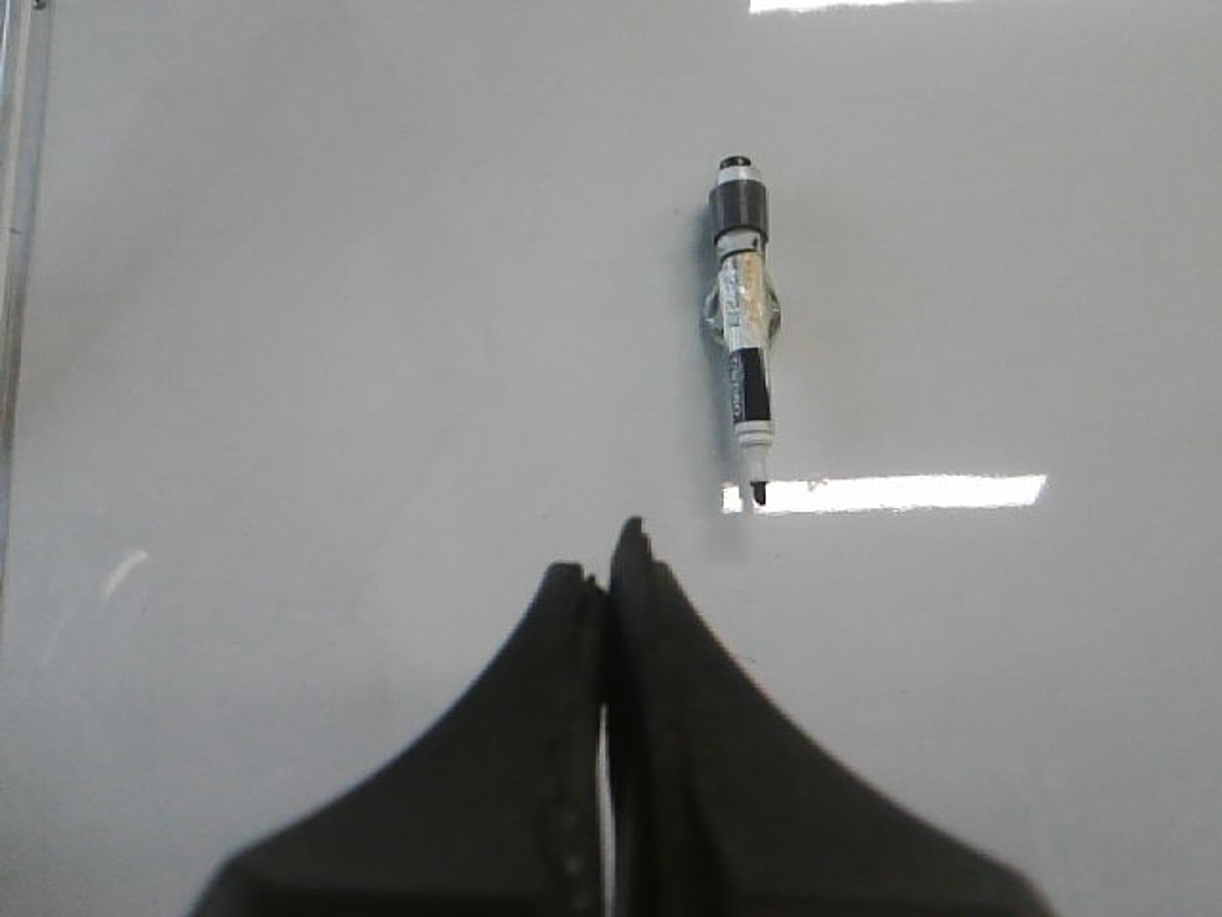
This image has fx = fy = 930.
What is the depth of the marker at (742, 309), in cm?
36.2
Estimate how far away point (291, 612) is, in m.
0.369
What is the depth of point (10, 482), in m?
0.386
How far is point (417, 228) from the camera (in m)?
0.395
